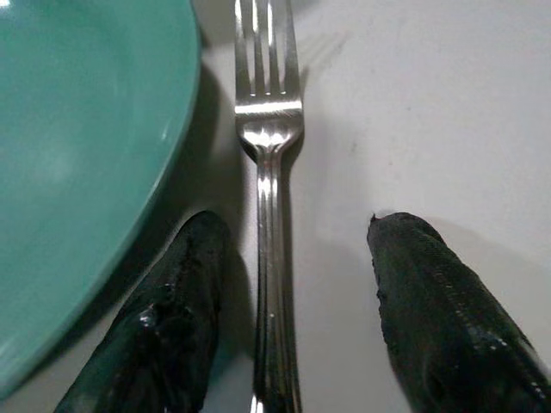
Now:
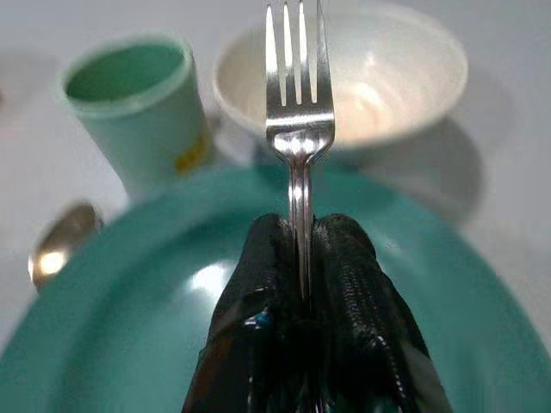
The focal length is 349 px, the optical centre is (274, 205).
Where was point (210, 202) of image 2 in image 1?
out of view
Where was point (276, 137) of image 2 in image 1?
moved
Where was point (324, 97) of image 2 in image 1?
moved
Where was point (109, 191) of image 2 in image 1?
out of view
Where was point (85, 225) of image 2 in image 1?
out of view
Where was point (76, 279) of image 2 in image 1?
out of view
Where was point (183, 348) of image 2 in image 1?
out of view
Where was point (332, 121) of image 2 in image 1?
moved
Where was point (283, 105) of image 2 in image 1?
moved
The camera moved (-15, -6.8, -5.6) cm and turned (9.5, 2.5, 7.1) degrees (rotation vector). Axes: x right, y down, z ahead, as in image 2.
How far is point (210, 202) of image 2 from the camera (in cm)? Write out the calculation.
Same point in image 1: out of view, so can't triangulate
Depth ≈ 21.1 cm
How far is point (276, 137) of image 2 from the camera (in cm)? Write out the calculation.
Same point in image 1: it moved, so can't triangulate
Depth ≈ 11.9 cm
